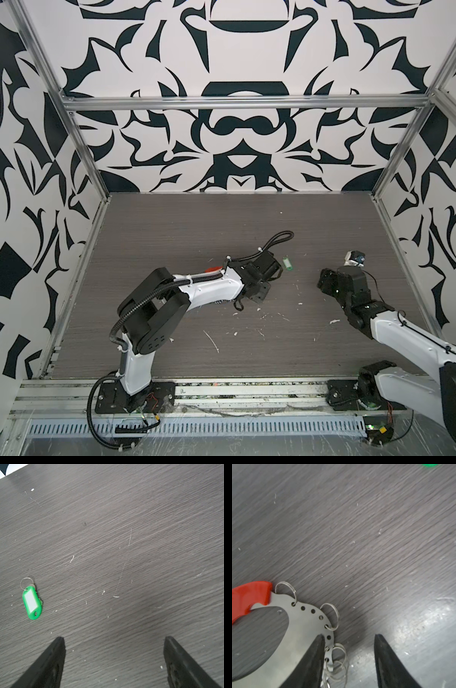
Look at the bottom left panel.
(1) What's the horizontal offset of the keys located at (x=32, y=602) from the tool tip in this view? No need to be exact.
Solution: 11 cm to the left
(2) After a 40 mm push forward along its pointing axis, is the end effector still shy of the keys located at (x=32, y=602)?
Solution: Yes
